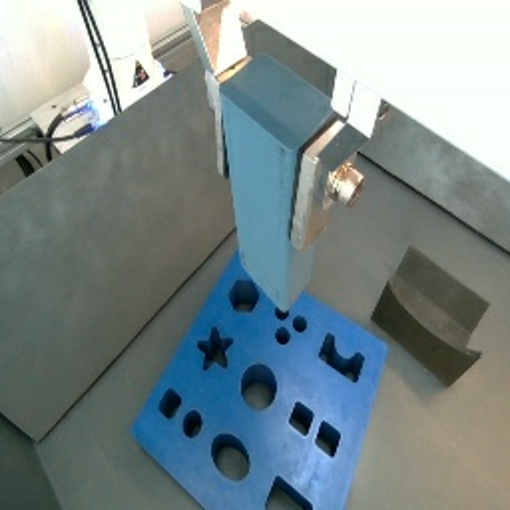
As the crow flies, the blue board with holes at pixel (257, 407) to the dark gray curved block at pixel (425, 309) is 27 cm.
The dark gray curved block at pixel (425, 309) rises 6 cm from the tabletop.
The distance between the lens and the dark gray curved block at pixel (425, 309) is 46 cm.
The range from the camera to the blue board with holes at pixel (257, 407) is 40 cm.
